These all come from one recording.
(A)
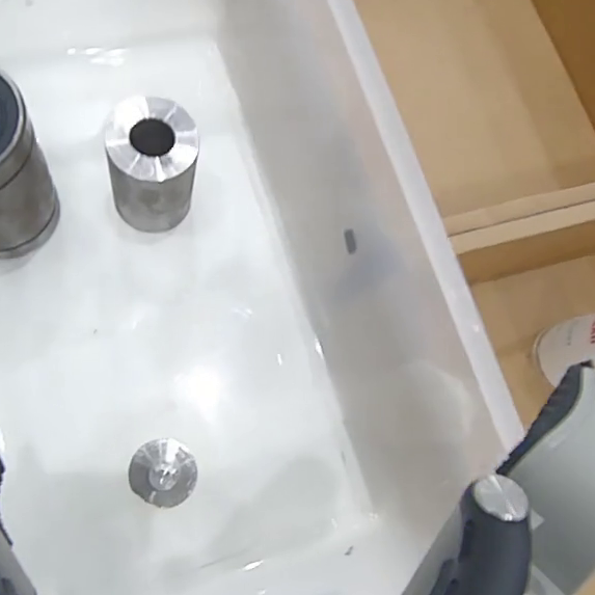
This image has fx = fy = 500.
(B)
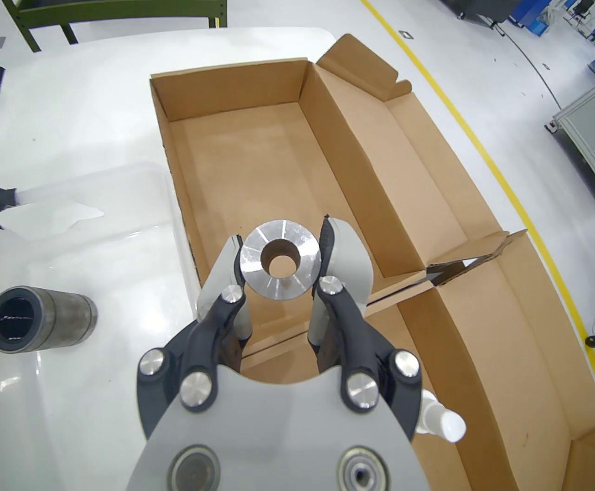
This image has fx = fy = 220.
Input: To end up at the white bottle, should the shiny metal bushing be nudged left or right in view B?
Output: Right
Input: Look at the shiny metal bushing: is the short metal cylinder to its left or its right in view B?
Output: Left
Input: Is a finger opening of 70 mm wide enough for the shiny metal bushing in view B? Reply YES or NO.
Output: YES
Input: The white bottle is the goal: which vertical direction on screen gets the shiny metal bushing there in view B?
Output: Down
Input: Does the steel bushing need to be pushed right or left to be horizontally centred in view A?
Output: Right
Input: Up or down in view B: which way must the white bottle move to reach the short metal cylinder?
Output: Up
